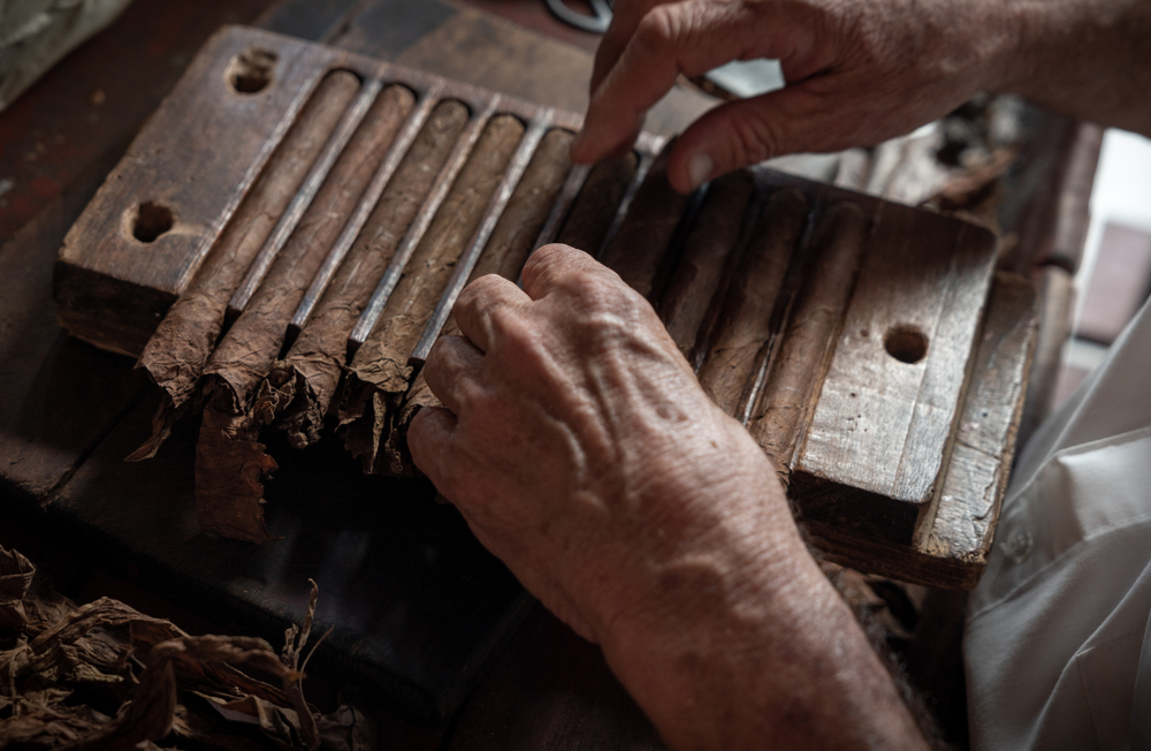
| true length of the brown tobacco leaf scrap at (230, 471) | 4.3 centimeters |
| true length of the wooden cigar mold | 28.8 centimeters |
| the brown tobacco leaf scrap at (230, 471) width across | 2.3 centimeters |
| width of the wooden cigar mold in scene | 11.9 centimeters |
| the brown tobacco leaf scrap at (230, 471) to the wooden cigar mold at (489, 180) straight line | 12.7 centimeters |
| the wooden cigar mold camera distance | 38.4 centimeters |
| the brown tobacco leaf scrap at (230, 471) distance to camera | 32.4 centimeters |
